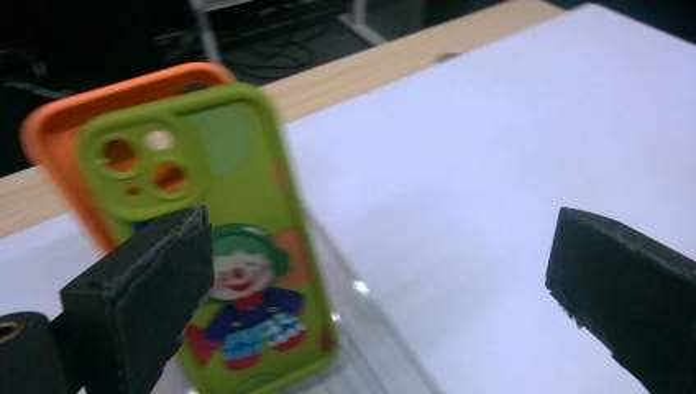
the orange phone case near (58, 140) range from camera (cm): 12.3
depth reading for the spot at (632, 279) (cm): 6.8
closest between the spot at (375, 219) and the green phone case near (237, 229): green phone case near (237, 229)
